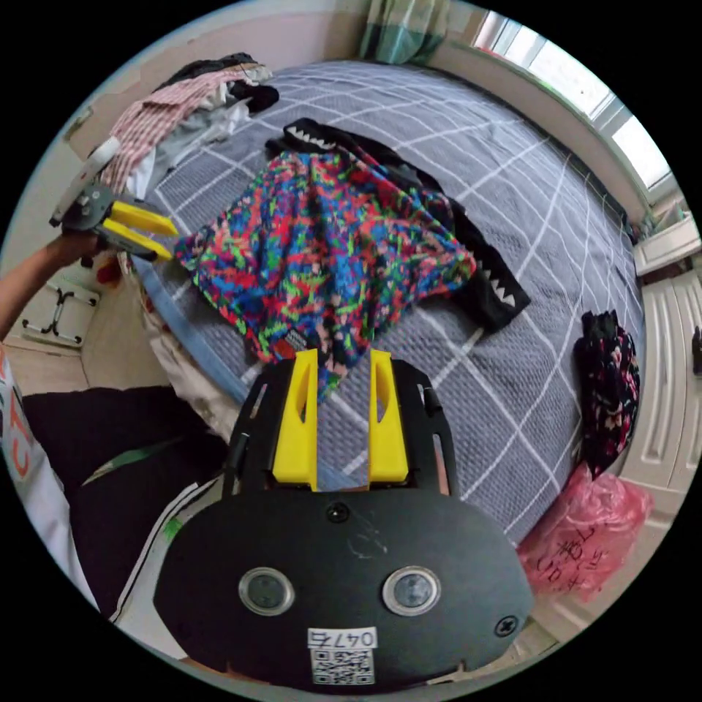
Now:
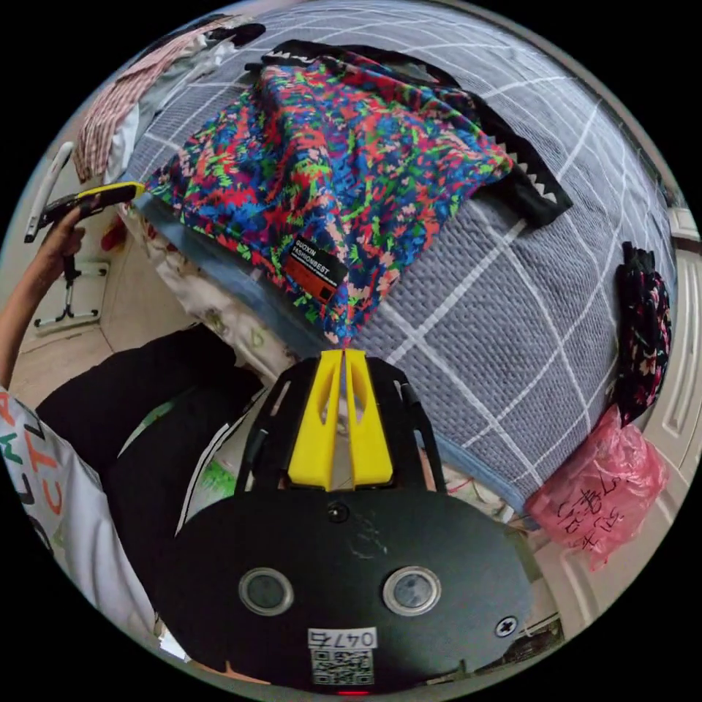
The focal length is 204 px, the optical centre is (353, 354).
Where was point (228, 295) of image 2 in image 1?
[218, 390]
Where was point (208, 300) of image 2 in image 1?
[199, 389]
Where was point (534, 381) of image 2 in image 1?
[493, 464]
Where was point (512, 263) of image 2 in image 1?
[468, 370]
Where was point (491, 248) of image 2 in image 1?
[449, 360]
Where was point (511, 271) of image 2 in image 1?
[468, 377]
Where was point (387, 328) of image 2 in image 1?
[357, 434]
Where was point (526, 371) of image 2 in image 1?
[485, 457]
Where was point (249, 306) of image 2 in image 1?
[237, 404]
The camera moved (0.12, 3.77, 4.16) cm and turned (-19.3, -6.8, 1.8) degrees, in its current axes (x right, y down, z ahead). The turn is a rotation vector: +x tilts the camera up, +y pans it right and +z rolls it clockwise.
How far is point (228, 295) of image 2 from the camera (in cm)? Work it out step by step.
In image 1: (218, 390)
Lens distortion: too large to triangulate
Estimated depth ≈ 20.1 cm
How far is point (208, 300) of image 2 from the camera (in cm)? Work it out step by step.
In image 1: (199, 389)
Lens distortion: too large to triangulate
Estimated depth ≈ 20.4 cm
